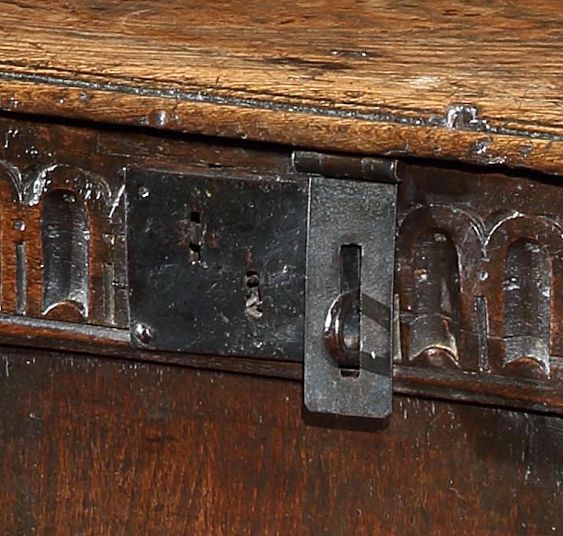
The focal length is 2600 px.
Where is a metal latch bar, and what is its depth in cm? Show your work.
Position in the image: (336, 300)
Opposite edges: (348, 415), (352, 182)
Size in the image = √((352 - 348)² + (415 - 182)²) = 233 px
True size ≈ 15.2 cm
Depth = focal length × true size / size in the image = 2600 × 15.2 / 233 = 169.6 cm
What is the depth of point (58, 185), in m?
1.744
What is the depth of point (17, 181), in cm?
175.4
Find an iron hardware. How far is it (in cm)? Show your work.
Position in the image: (266, 269)
Opposite edges: (128, 226), (392, 312)
Size in the image = √((392 - 128)² + (312 - 226)²) = 278 px
True size ≈ 18.2 cm
Depth = focal length × true size / size in the image = 2600 × 18.2 / 278 = 170.2 cm
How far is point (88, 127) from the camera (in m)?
1.732
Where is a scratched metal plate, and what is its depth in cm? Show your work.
Position in the image: (216, 264)
Opposite edges: (128, 173), (302, 357)
Size in the image = √((302 - 128)² + (357 - 173)²) = 253 px
True size ≈ 16.7 cm
Depth = focal length × true size / size in the image = 2600 × 16.7 / 253 = 171.6 cm
